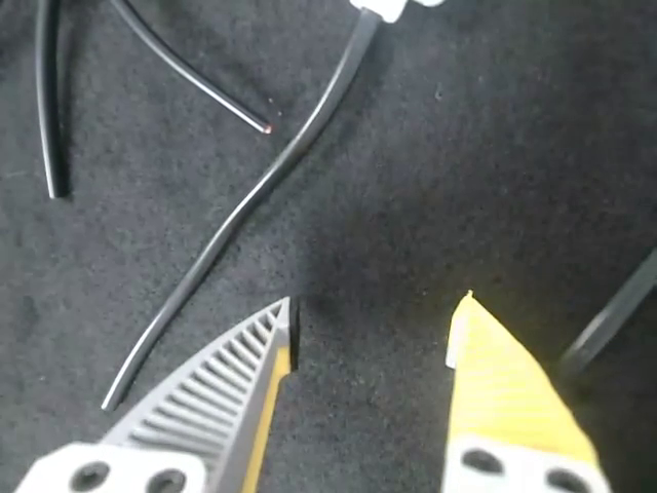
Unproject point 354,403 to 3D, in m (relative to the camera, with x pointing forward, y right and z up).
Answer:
(0.135, 0.010, -0.047)

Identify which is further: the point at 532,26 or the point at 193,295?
the point at 193,295

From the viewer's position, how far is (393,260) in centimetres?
12.5

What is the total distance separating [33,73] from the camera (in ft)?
0.409

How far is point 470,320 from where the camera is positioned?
0.364ft

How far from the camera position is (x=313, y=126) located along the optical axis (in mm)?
117

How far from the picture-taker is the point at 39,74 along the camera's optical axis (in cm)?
11.8

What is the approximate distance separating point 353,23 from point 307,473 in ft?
0.415

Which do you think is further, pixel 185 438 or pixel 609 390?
pixel 609 390

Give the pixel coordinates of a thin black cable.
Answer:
(237,216)

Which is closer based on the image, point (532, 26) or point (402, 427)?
point (532, 26)

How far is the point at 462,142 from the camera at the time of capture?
117mm

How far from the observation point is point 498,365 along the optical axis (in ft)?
0.318

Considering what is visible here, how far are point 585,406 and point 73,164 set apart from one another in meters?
0.154

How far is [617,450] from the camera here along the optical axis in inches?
5.07

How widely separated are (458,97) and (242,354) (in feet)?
0.261

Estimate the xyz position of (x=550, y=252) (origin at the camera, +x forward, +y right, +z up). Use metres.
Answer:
(0.120, 0.059, -0.003)

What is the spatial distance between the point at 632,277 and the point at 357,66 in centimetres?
8.7
